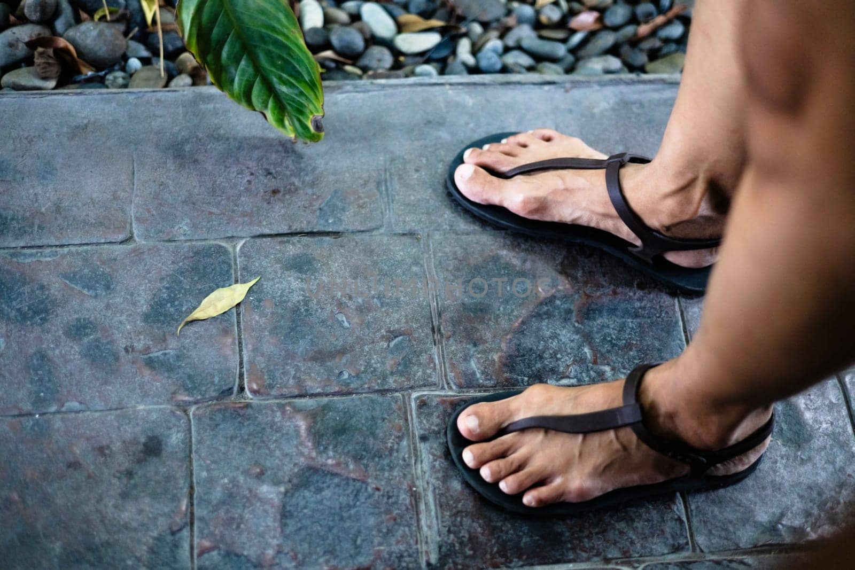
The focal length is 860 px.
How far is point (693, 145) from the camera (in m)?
0.702
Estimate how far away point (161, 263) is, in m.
0.769
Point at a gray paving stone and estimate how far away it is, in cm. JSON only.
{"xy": [548, 318], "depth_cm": 78.1}
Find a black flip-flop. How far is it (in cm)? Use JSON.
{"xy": [608, 423], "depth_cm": 65.6}
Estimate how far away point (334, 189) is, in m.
0.822
